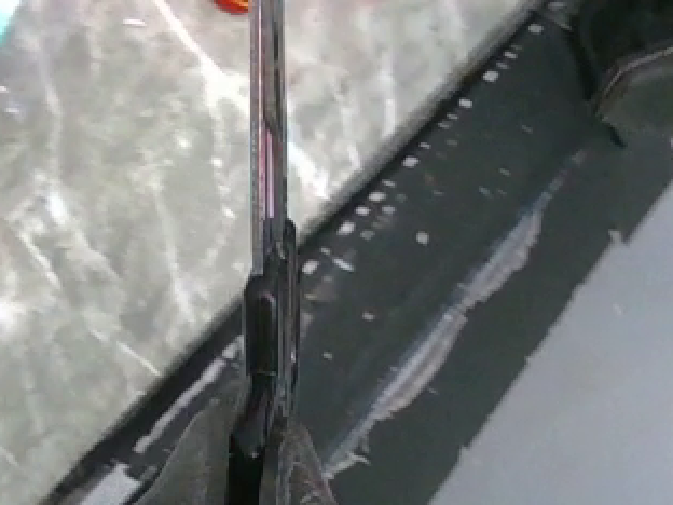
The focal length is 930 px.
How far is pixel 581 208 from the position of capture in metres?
0.438

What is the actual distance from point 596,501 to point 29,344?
1.028 ft

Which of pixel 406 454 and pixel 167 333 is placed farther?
pixel 406 454

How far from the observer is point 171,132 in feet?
0.957

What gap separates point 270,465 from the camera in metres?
0.117

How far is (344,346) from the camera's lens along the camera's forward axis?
342mm

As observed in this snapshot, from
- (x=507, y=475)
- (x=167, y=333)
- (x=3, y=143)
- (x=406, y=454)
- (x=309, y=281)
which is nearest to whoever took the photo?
(x=3, y=143)

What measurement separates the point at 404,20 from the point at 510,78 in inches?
2.56

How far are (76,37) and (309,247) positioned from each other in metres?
0.108

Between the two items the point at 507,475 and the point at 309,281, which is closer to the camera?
the point at 309,281

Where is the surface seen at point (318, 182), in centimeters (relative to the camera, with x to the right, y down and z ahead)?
(-0.7, -2.4, 33.4)

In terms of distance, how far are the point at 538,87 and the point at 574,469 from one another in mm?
180

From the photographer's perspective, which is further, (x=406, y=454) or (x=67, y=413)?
(x=406, y=454)

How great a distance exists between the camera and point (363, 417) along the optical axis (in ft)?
1.131

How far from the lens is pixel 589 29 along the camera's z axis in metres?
0.429

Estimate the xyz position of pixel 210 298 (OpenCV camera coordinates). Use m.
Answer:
(-0.041, 0.015, 0.302)

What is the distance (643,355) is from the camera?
0.486 meters

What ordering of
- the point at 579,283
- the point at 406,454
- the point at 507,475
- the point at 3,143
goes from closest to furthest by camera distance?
the point at 3,143 < the point at 406,454 < the point at 507,475 < the point at 579,283

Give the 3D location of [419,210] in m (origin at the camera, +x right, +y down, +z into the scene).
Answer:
(0.032, -0.016, 0.368)

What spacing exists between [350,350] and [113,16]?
0.144 m

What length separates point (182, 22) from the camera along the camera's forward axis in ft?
0.963

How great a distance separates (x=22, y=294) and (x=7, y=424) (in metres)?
0.037

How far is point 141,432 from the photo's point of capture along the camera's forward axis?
28.5 cm
